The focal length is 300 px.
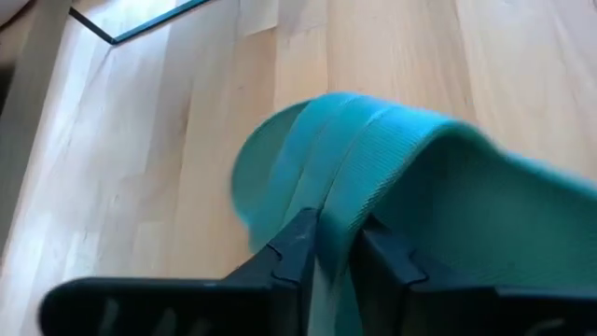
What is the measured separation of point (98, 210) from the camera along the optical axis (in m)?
0.294

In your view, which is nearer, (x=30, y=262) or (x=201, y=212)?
(x=201, y=212)

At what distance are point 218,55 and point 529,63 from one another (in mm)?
250

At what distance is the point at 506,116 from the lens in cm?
17.4

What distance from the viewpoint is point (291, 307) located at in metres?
0.046

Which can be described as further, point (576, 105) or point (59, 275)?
point (59, 275)

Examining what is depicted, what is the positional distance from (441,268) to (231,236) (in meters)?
0.181

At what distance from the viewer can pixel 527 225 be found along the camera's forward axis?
14.1 centimetres

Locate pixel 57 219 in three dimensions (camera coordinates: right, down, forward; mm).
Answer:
(-258, 51, 316)

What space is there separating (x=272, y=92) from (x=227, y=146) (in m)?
0.059

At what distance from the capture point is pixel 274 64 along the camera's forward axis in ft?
0.852

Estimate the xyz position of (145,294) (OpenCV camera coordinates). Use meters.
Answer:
(-0.018, 0.014, 0.034)

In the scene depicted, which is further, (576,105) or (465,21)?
(465,21)

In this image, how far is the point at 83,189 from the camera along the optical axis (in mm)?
313

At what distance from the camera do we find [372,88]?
0.704ft

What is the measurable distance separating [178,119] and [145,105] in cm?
5.8

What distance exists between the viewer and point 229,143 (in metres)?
0.254
